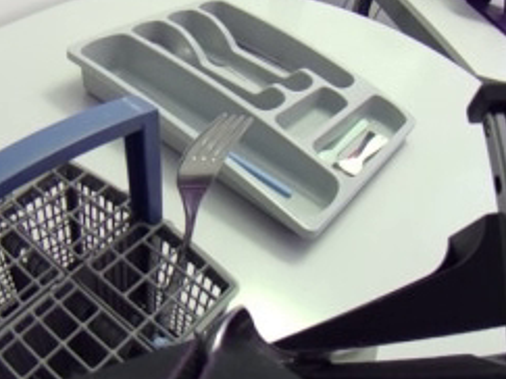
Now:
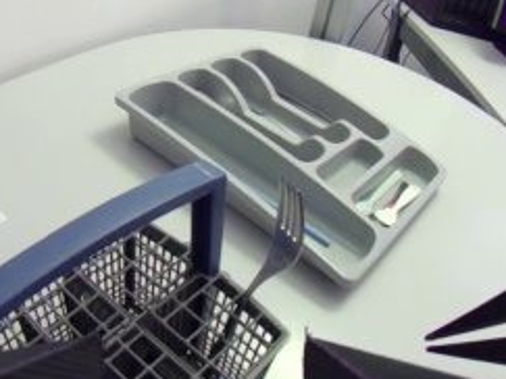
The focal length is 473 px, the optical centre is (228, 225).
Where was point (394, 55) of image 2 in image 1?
[364, 10]
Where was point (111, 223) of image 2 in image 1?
[23, 161]
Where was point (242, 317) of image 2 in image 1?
[188, 269]
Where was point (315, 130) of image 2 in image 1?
[275, 79]
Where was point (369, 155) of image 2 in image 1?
[332, 103]
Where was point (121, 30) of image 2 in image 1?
out of view
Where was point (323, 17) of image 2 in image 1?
out of view
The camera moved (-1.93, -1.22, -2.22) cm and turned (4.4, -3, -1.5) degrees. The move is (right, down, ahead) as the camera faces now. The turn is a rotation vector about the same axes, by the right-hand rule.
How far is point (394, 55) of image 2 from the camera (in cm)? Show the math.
Match in image 1: (364, 10)
Lens distortion: too large to triangulate
Depth ≈ 142.8 cm
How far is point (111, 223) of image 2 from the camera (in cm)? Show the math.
Match in image 1: (23, 161)
Lens distortion: too large to triangulate
Depth ≈ 19.3 cm
